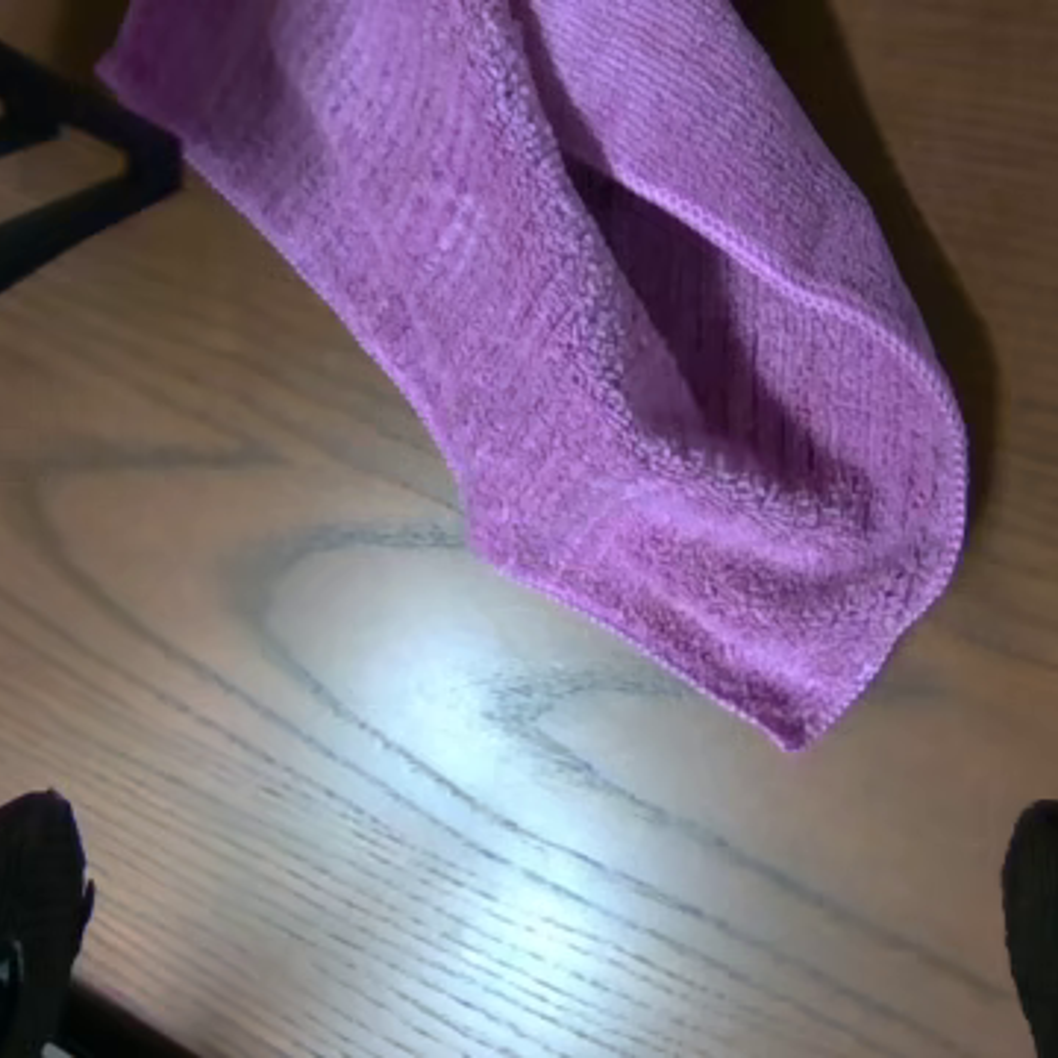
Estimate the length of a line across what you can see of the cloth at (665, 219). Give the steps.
True size: about 11.7 cm
Edge pixels: (420, 412), (800, 115)
Apparent size = sqrt((800 - 420)^2 + (412 - 115)^2) = 482 px
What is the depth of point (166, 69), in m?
0.265
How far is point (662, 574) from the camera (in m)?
0.239
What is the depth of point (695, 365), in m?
0.243
